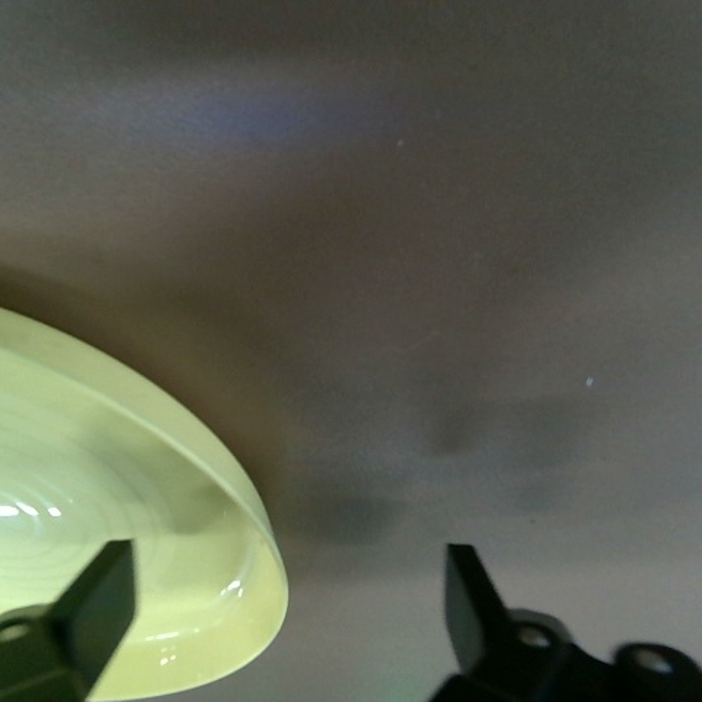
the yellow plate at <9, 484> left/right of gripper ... left
